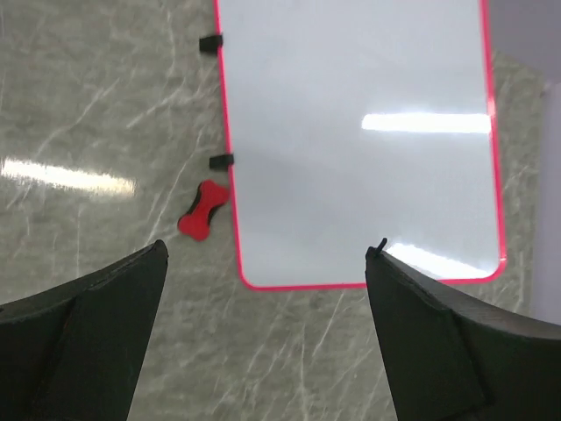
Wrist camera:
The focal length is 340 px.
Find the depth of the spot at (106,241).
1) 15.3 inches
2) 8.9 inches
1
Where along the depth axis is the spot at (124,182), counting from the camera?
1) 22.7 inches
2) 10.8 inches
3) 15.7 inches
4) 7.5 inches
3
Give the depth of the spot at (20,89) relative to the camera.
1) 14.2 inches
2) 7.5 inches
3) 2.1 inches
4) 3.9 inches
1
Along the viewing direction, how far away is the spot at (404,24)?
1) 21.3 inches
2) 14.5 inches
2
